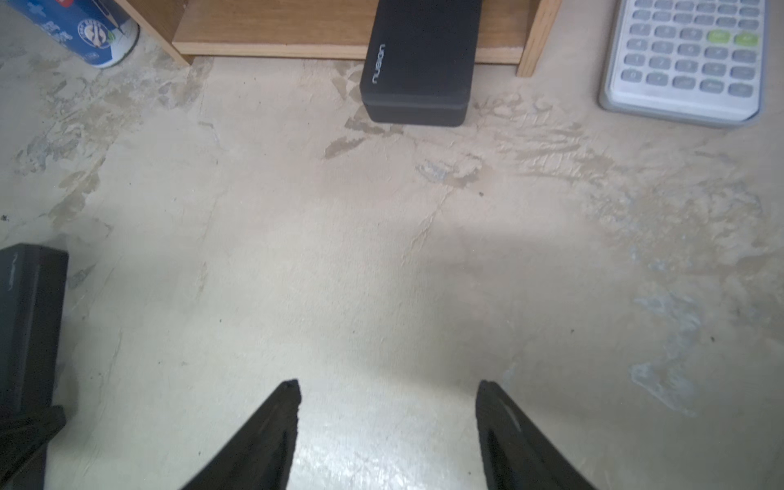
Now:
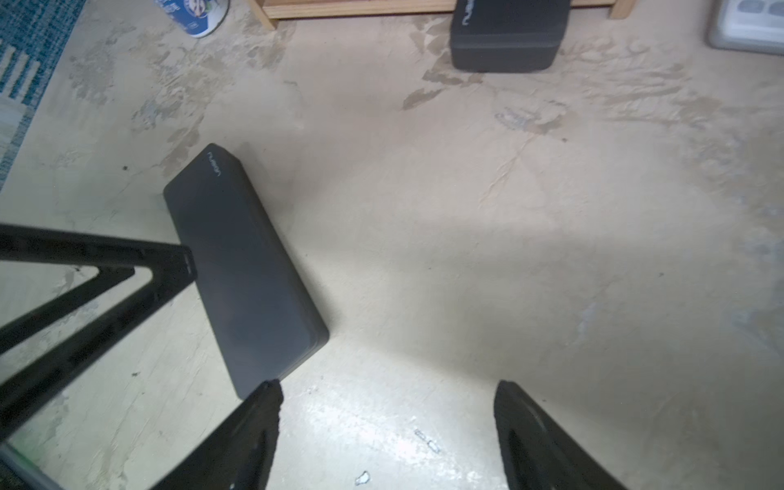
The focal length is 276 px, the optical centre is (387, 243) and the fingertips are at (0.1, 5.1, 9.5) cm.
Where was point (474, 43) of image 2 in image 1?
[384, 101]
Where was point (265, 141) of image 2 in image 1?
[176, 189]
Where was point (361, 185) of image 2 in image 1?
[282, 240]
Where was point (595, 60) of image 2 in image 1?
[506, 115]
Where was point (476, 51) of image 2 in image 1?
[388, 108]
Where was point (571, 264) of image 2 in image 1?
[491, 323]
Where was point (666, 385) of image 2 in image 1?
[581, 446]
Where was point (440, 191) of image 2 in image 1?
[363, 247]
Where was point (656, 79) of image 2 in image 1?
[559, 136]
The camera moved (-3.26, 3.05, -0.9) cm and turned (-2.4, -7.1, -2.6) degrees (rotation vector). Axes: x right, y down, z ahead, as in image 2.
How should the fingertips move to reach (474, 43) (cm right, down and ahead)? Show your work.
Match in image 1: (384, 101)
Lens distortion: small
With the camera's turn undone = (384, 101) rotated by (2.4, 7.1, 2.6) degrees = (426, 86)
Parallax in x = 426 − 474 = -48 px
Pixels from centre = 426 − 387 = 39 px
Depth = (focal length × move right − pixels from centre × move ahead) / parallax = (276 × (-3.26) − 39 × (-0.9)) / (-48) = (-899.76 − (-35.1)) / (-48) = -864.66 / (-48) = 18.0 cm
Right of the camera ≈ 5.7 cm
Down from the camera ≈ -12.2 cm
From the fingertips = (right, down, depth) − fingertips = (5.7, -12.2, 18.0) − (0.1, 5.1, 9.5) = (5.6, -17.3, 8.5) cm
Between the fingers? no
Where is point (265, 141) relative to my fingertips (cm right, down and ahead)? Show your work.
Match in image 1: (176, 189)
Lens distortion: small
With the camera's turn undone = (176, 189) rotated by (2.4, 7.1, 2.6) degrees = (227, 174)
Parallax in x = 227 − 265 = -38 px
Pixels from centre = 227 − 387 = -160 px
Depth = (focal length × move right − pixels from centre × move ahead) / parallax = (276 × (-3.26) − (-160) × (-0.9)) / (-38) = (-899.76 − 144) / (-38) = -1043.76 / (-38) = 27.5 cm
Right of the camera ≈ -12.2 cm
Down from the camera ≈ -9.5 cm
From the fingertips = (right, down, depth) − fingertips = (-12.2, -9.5, 27.5) − (0.1, 5.1, 9.5) = (-12.3, -14.6, 18.0) cm
Between the fingers? no
